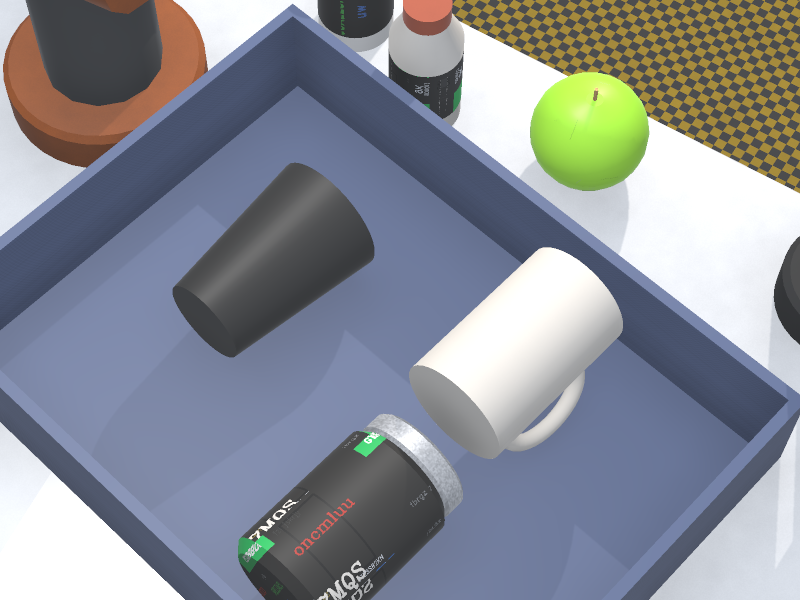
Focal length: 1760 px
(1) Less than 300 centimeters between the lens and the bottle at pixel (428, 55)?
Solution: yes
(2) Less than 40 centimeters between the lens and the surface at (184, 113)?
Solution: no
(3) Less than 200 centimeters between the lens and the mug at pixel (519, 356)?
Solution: yes
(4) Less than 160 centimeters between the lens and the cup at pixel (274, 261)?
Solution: yes
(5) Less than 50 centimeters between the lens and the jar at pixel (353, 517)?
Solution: no
